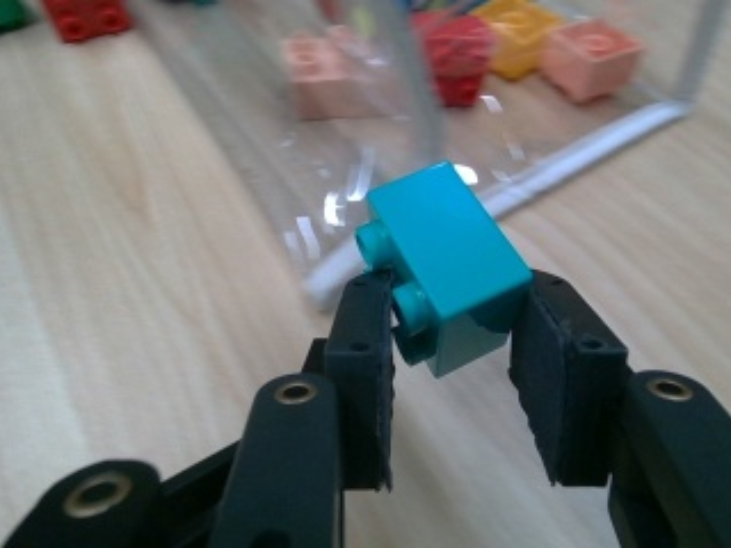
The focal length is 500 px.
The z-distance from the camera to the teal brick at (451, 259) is 0.09 metres.
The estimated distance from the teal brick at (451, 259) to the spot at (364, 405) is 0.03 metres.
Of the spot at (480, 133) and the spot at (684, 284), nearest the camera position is the spot at (684, 284).
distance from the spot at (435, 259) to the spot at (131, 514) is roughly 0.06 metres
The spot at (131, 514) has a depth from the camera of 0.05 metres.
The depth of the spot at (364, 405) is 0.07 metres.
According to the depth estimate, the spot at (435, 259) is 0.09 metres from the camera.
